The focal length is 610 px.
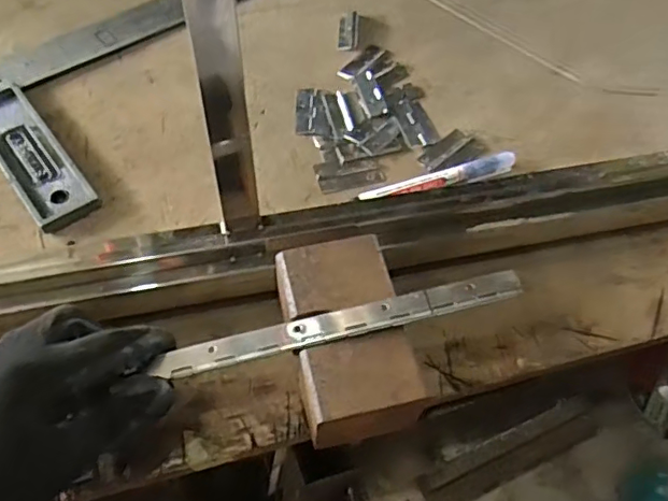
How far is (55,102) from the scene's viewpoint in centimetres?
51.2

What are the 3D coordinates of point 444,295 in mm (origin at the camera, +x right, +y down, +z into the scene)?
(63, 26, 346)

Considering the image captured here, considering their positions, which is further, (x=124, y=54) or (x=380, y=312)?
(x=124, y=54)

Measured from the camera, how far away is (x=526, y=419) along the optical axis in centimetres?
48.1

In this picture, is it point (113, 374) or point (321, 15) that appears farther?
point (321, 15)

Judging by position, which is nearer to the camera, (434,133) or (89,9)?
(434,133)

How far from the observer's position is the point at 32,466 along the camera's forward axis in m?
0.29

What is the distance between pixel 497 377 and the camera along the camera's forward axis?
0.40 m

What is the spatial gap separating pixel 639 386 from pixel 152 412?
1.375 feet

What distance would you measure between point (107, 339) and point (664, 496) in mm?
382

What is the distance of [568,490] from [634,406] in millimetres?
95

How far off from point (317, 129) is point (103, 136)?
175mm

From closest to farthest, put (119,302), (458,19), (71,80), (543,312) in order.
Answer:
(119,302) < (543,312) < (71,80) < (458,19)

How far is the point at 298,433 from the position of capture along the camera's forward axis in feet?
1.24

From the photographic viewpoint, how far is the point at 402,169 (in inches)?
19.28

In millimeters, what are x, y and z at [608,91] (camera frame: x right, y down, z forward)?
(238, -138, 539)

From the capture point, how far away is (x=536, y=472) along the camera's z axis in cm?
48.0

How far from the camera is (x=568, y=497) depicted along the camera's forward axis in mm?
469

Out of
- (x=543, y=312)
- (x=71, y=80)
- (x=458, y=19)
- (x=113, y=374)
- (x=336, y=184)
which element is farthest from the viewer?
(x=458, y=19)

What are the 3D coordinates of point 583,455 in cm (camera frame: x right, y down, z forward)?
(19.8, 16.3, 48.5)

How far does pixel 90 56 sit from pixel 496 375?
17.15 inches

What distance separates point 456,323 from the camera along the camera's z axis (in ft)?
1.38

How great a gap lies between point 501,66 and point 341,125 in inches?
6.48
